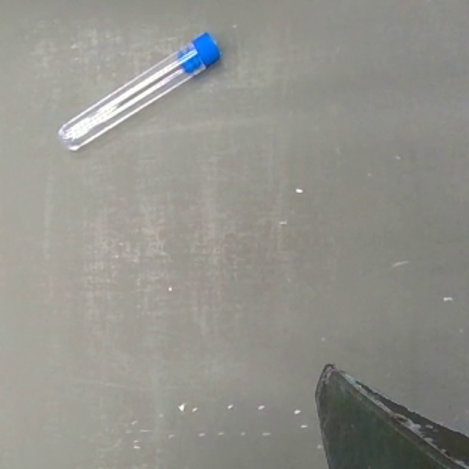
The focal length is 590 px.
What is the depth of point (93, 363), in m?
0.28
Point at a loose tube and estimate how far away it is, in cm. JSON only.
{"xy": [136, 91], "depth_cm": 27.8}
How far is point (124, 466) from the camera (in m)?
0.28
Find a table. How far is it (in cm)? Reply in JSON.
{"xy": [308, 214], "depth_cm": 26.0}
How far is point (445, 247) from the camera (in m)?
0.25
